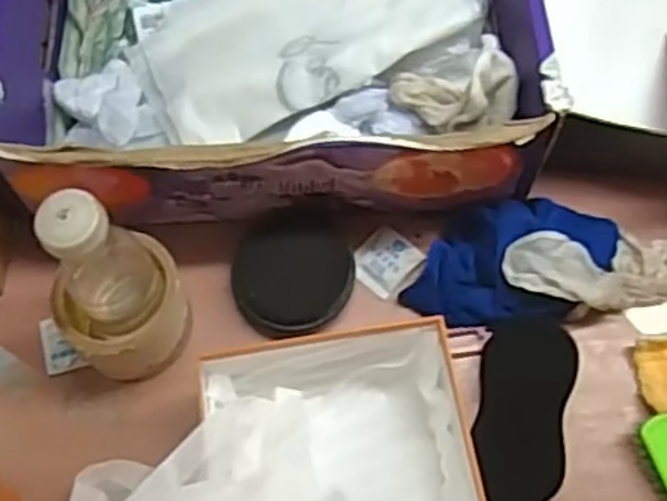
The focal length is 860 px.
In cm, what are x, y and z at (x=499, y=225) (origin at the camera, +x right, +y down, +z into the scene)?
(12.5, -2.1, 65.8)

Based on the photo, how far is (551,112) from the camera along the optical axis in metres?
0.57

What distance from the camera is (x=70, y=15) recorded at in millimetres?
734

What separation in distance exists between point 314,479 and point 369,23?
0.34 metres

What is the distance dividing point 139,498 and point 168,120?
29.5 centimetres

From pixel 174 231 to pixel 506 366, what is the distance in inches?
10.83

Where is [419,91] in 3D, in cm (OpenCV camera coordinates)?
(6.4, -12.2, 64.2)

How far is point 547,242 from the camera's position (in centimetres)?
62.7

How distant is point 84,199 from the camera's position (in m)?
0.51

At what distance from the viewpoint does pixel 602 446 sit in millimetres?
631

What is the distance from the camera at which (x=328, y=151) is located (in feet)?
1.91

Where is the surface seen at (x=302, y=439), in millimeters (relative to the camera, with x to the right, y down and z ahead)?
(-22, 126, 602)

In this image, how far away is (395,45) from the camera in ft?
2.09

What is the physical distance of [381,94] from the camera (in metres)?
0.65

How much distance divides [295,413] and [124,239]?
169 millimetres

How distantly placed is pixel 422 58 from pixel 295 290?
0.20 m

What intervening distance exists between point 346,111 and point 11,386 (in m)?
0.33

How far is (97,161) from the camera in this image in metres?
0.57
